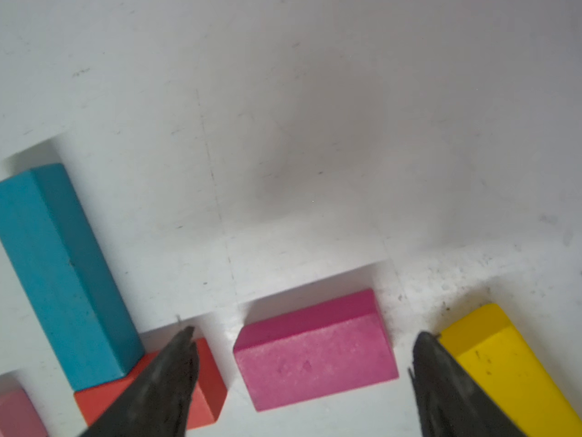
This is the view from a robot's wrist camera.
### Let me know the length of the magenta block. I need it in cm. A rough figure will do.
Looks like 6 cm.

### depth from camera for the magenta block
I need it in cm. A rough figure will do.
The depth is 12 cm.

